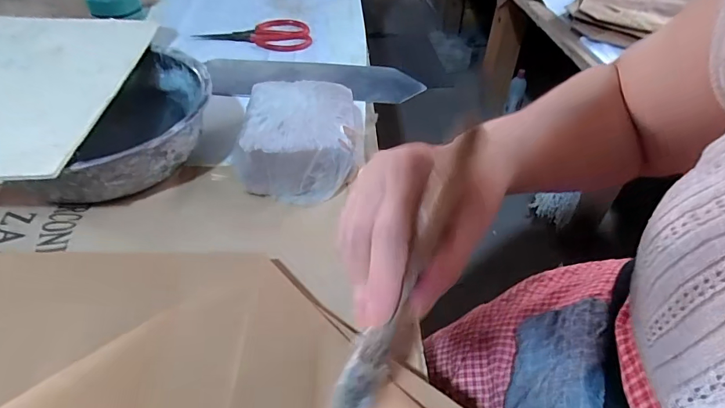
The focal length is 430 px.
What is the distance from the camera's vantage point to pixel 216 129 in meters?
0.54

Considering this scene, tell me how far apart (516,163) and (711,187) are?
0.10 metres

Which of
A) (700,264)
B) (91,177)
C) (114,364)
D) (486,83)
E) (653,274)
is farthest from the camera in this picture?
(486,83)

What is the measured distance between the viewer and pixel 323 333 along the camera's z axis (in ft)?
1.02

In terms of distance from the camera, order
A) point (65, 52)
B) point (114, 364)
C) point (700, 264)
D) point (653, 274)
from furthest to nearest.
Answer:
point (65, 52), point (114, 364), point (653, 274), point (700, 264)

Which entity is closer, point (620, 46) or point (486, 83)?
point (620, 46)

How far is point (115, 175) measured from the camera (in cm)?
39.7

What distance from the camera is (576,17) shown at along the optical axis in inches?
40.18

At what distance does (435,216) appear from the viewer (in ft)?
0.64

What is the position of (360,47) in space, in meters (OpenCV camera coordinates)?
(-0.002, -0.262, 0.710)

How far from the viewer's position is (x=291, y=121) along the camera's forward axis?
0.44 m

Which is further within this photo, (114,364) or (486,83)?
(486,83)

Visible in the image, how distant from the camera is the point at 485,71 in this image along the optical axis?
1.62 meters

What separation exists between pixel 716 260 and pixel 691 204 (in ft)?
0.10

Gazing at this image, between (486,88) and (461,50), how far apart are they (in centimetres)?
42.8

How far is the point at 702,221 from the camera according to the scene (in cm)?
18.0

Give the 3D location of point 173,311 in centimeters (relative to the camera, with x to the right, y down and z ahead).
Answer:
(-12.8, 7.3, 30.4)

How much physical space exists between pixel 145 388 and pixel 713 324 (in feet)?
0.95

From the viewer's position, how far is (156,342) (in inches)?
11.16

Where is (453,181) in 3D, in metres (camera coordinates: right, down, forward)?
(0.041, -0.010, 0.189)

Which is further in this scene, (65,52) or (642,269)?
(65,52)

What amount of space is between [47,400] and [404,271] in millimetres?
205
